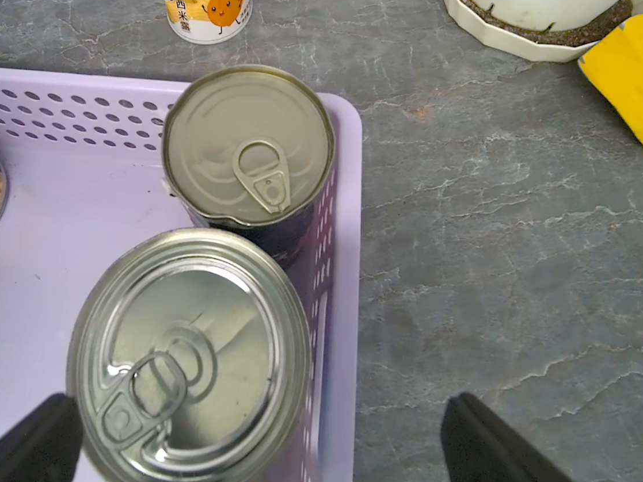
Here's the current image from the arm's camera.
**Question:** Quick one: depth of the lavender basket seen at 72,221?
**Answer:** Approximately 248 millimeters

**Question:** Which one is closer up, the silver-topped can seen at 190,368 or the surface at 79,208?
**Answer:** The silver-topped can seen at 190,368

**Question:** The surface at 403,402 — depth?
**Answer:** Approximately 247 millimeters

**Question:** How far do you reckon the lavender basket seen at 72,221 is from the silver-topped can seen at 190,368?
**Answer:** Approximately 179 millimeters

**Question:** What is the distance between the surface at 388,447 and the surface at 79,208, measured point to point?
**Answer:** Approximately 244 millimeters

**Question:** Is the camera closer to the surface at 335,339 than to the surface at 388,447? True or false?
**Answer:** True

